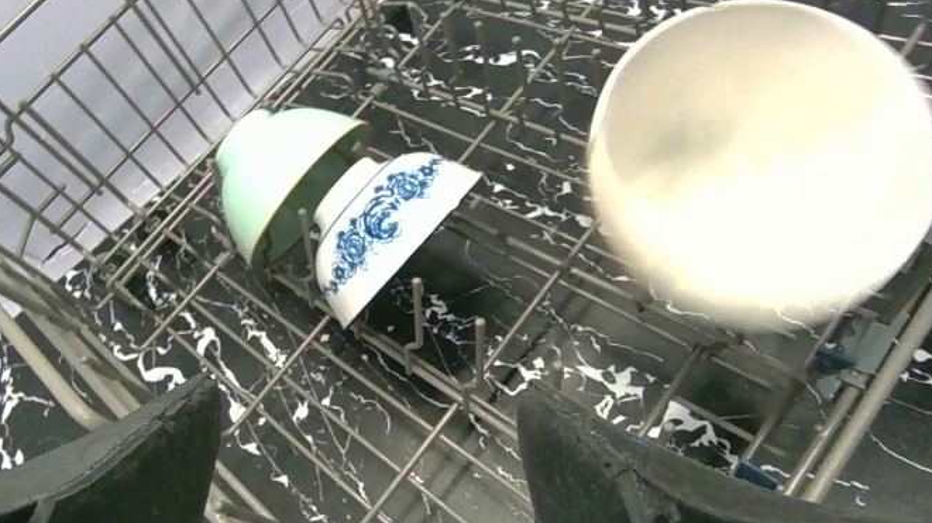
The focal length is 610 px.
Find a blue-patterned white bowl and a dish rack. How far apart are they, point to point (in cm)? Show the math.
Blue-patterned white bowl: at (389, 202), depth ≈ 30.4 cm
Dish rack: at (368, 512), depth ≈ 36.4 cm
Gap across the image ≈ 17.4 cm
Depth gap = 36.4 − 30.4 = 6.0 cm
Total distance = √(gap across the image² + depth gap²) = √(17.4² + 6.0²) = 18.4 cm
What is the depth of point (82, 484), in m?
0.082
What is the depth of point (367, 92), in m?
0.552
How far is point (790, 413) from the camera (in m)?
0.319
